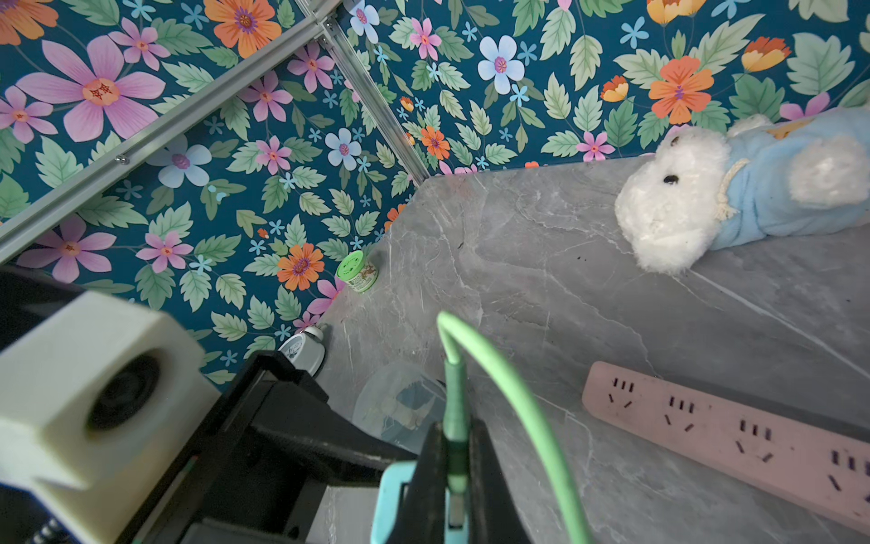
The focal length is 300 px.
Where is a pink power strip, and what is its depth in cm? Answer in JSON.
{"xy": [799, 461], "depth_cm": 19.1}
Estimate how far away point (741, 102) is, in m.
0.37
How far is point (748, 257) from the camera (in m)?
0.30
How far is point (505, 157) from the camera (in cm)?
63.9
